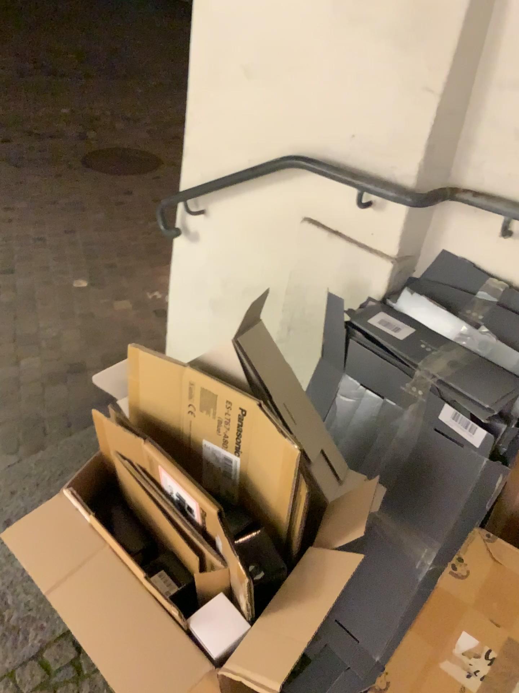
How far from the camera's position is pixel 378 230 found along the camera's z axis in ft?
4.81

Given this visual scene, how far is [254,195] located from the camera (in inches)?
69.1

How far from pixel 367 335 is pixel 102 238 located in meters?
3.08

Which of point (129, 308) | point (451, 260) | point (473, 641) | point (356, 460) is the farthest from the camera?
point (129, 308)

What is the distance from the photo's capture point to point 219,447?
1.07 metres

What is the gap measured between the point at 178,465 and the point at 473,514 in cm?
57

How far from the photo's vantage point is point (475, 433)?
1.16m

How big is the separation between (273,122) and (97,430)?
3.26 feet

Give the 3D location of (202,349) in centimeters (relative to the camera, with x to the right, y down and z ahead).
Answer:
(-21, 4, 216)

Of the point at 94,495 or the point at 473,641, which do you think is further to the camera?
the point at 94,495

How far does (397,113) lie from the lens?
133 cm

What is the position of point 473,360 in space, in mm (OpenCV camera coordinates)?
(448, 44, 1203)

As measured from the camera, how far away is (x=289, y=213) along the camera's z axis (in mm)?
1660

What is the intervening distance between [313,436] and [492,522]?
36cm

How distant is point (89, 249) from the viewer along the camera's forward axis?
386 cm

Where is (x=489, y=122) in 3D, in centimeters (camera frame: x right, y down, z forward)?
(52, -49, 130)

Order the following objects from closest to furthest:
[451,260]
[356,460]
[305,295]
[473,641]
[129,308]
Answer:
[473,641] < [356,460] < [451,260] < [305,295] < [129,308]

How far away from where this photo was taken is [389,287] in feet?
4.85

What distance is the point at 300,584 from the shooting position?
88cm

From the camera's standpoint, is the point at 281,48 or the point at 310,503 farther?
the point at 281,48

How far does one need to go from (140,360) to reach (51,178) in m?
4.30

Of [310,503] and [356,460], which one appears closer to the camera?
[310,503]

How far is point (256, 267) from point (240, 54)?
0.62 metres
